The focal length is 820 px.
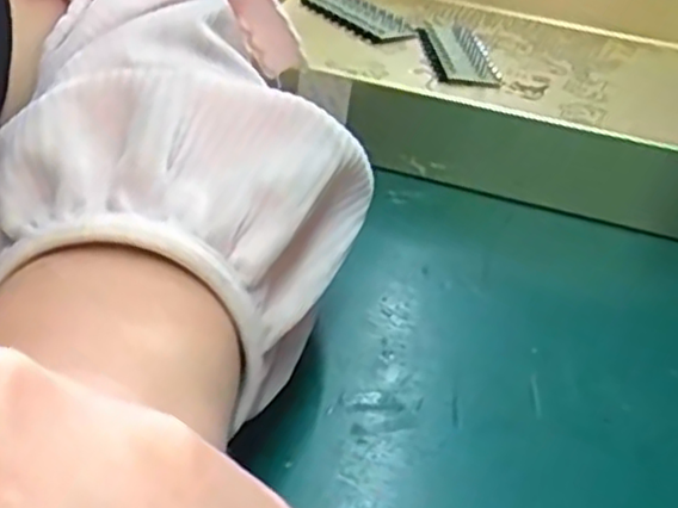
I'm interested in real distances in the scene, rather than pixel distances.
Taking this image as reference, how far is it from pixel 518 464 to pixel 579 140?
0.565 feet

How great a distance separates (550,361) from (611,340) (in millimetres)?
29

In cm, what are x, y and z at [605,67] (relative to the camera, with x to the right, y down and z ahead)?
(16.7, -11.7, 52.6)

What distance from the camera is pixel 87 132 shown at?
203mm

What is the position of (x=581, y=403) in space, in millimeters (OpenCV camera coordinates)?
(81, 50, 274)

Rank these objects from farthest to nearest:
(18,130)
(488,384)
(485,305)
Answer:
(485,305)
(488,384)
(18,130)

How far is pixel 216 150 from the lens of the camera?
0.678ft

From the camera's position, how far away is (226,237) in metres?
0.19

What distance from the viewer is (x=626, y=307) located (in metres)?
0.33

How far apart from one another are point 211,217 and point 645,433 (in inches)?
6.56

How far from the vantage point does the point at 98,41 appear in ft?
0.81

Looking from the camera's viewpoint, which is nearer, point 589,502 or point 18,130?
point 18,130

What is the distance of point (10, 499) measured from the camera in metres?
0.07

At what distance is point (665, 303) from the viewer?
333 mm

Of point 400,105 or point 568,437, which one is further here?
point 400,105

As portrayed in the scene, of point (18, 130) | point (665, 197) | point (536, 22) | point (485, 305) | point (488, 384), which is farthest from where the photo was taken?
point (536, 22)

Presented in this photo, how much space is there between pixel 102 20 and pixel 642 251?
247mm

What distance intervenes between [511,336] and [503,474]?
0.237 feet

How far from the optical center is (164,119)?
8.00 inches

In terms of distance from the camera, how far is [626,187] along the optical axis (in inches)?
14.58

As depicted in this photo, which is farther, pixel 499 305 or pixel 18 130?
pixel 499 305

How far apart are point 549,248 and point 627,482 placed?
13.3 cm

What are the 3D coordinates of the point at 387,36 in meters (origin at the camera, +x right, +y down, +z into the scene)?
(0.030, -0.137, 0.522)
